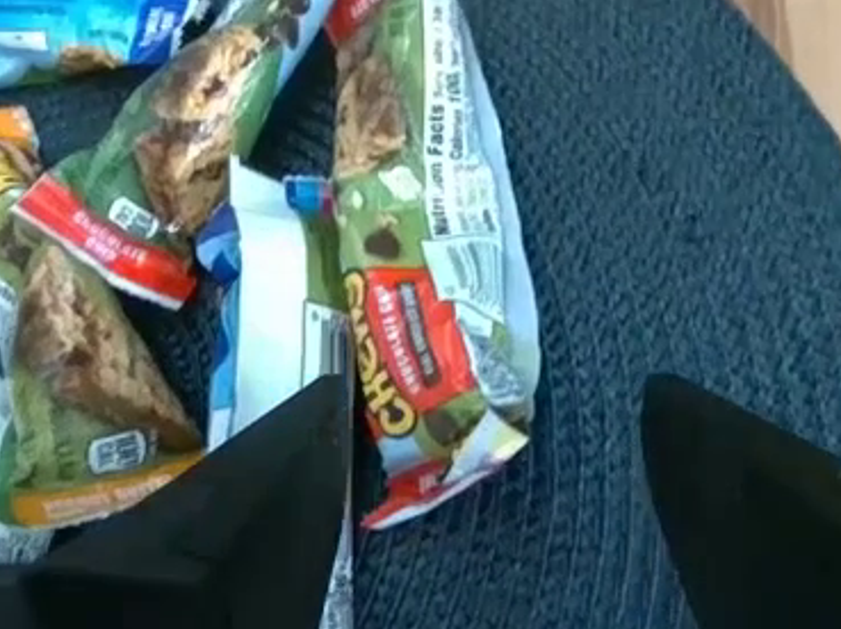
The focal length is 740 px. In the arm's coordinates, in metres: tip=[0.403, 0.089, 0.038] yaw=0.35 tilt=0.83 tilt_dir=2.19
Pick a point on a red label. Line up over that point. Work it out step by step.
Red label: pixel (420, 297)
Spot straight below the gripper: (519, 436)
Gap right in the image ≈ -0.016 m
Gap up in the image ≈ 0.025 m
Image right, in the arm's axes = (cos(yaw), sin(yaw)) = (cos(0.35), sin(0.35)) = (0.939, 0.343)
Image up, in the arm's axes = (-sin(yaw), cos(yaw)) = (-0.343, 0.939)
Move = gap right × image right + gap up × image up = -0.016 × (0.939, 0.343) + 0.025 × (-0.343, 0.939) = (-0.024, 0.018) m
Goal = tip + move = (0.403, 0.089) + (-0.024, 0.018) = (0.379, 0.107) m
Distance to move = √((-0.024)² + 0.018²) = 0.030 m
Already lined up (within 0.02 m)? 0.030 ≥ 0.02, so no
